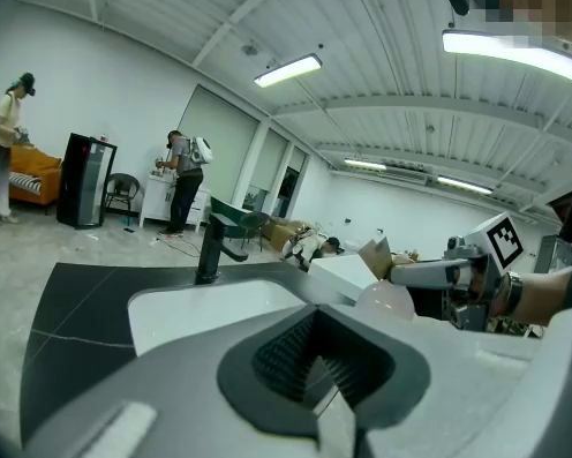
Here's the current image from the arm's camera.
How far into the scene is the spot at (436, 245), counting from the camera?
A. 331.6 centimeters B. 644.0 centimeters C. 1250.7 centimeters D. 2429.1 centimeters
A.
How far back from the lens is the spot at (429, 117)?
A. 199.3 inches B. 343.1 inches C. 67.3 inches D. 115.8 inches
C.
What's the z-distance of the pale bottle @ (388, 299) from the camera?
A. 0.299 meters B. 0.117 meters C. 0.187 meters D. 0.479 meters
C.
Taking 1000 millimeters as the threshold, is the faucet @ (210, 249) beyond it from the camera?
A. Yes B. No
B.
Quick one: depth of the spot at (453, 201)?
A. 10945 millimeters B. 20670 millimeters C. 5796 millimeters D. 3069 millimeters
D.
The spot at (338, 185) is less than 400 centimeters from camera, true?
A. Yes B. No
B.
